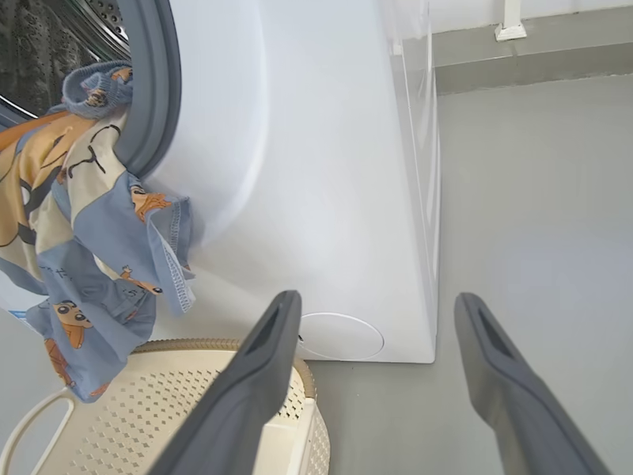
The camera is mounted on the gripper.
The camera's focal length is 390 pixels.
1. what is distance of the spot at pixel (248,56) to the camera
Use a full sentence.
The spot at pixel (248,56) has a depth from the camera of 24.4 centimetres.
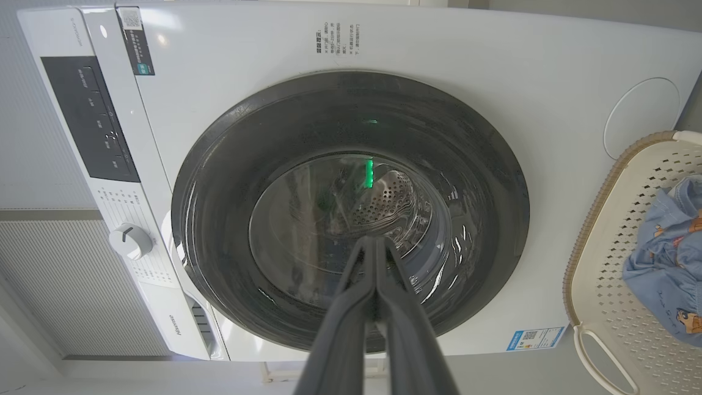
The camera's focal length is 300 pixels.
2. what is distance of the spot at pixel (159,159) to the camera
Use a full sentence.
The spot at pixel (159,159) has a depth from the camera of 37.5 centimetres.
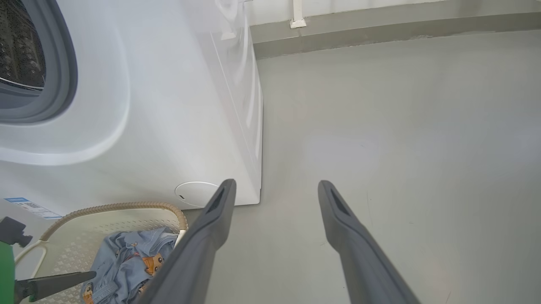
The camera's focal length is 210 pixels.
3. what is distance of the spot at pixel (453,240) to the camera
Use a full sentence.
The spot at pixel (453,240) has a depth from the camera of 36.7 centimetres.
